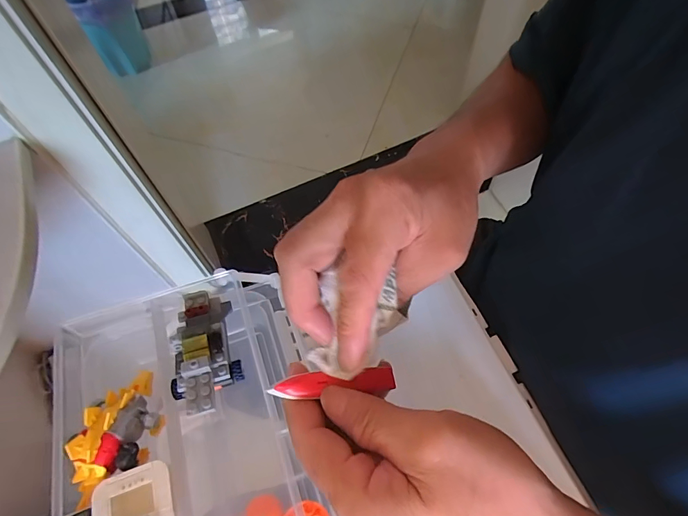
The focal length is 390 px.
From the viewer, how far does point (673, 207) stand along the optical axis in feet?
0.576

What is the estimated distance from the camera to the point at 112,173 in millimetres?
510

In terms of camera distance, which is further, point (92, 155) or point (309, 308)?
point (92, 155)

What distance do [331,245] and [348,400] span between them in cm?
8.6

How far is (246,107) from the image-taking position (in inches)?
64.57

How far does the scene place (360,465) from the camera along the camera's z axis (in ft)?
0.604

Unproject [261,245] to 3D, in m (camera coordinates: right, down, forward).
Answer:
(-0.221, -0.032, 1.031)

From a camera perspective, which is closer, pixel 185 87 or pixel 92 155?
pixel 92 155

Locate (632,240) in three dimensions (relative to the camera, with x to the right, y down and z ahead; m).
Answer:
(0.147, -0.009, 0.197)

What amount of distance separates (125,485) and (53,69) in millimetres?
402

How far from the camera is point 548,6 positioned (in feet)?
1.042

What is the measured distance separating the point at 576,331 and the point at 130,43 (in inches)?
59.58

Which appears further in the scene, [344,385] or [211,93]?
[211,93]

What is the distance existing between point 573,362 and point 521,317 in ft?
0.166

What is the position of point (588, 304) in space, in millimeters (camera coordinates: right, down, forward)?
(142, 27, 225)

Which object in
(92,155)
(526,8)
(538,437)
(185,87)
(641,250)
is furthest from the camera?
(185,87)

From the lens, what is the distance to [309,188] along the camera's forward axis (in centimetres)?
105.2

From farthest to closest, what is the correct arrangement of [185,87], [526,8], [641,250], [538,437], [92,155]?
[185,87]
[526,8]
[92,155]
[538,437]
[641,250]

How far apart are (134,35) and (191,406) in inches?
56.74

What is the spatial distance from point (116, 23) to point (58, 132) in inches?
39.08

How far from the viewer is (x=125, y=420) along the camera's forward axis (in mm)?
224

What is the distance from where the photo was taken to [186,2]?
57.27 inches

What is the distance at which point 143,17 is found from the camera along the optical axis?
1442mm
